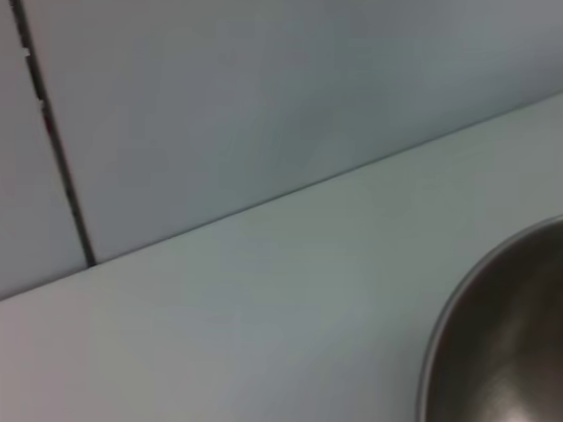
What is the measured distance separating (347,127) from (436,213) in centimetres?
6.9

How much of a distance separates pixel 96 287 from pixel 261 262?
0.083m

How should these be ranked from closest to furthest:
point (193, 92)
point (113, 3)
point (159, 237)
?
point (113, 3) < point (193, 92) < point (159, 237)

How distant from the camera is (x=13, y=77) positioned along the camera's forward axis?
9.23 inches

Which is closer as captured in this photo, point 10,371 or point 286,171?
point 10,371

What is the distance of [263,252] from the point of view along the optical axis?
1.089ft

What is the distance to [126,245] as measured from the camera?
326 mm

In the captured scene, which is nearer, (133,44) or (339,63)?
(133,44)

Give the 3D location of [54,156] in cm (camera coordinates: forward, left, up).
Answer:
(26.7, 9.4, 2.3)

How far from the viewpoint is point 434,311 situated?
314 millimetres

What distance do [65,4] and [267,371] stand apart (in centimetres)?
17.2

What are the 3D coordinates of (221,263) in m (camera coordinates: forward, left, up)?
(0.326, 0.031, -0.027)

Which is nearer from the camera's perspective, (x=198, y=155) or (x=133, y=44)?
(x=133, y=44)

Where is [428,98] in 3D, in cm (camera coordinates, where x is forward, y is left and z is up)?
(36.8, -8.5, 6.4)

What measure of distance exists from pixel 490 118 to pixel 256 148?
177 mm

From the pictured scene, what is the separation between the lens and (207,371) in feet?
0.940

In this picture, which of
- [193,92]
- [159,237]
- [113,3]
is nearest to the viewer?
[113,3]

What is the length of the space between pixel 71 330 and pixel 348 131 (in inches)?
6.92

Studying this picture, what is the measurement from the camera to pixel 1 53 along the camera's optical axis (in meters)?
0.226

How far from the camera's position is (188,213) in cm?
33.2

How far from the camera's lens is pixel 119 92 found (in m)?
0.258

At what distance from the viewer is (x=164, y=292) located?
313 mm

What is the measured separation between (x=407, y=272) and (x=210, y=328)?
10.5 centimetres
